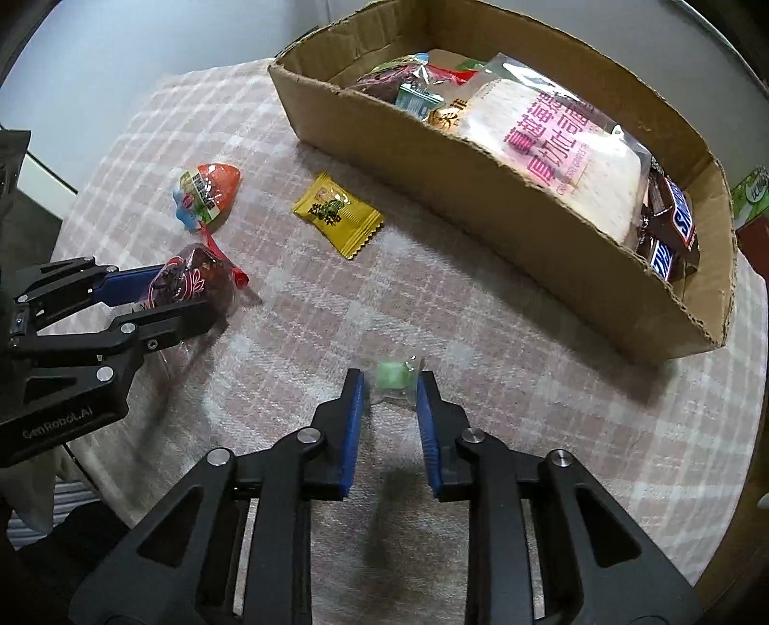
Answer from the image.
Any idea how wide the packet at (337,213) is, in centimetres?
2.4 cm
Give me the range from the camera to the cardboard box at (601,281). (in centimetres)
9.1 cm
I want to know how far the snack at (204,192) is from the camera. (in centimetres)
14.6 cm
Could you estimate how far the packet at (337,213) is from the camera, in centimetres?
14.3 cm
